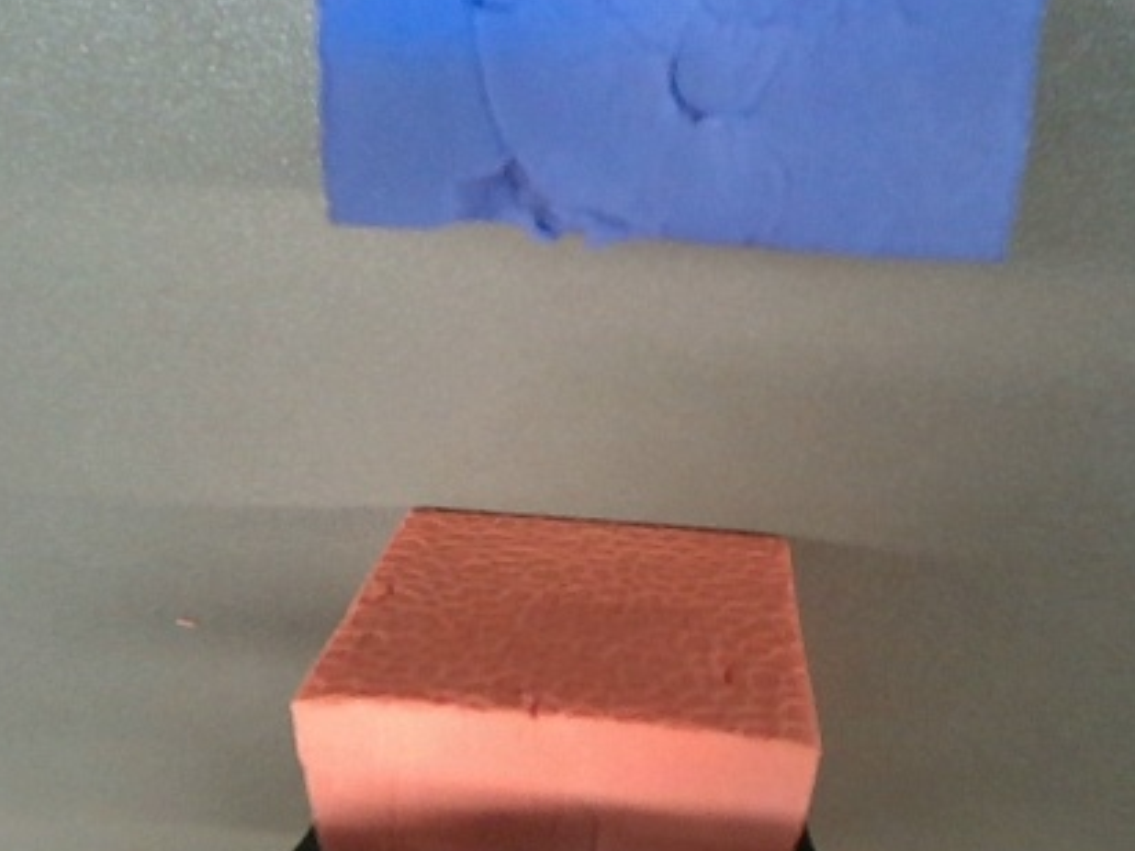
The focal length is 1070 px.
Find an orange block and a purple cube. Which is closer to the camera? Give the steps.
Orange block: pixel (560, 811), depth: about 11.3 cm
Purple cube: pixel (684, 4), depth: about 8.9 cm
Compare the depths: 8.9 < 11.3
Closer to the camera: purple cube
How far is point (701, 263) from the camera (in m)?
0.153
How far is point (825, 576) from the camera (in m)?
0.170
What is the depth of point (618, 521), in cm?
16.9
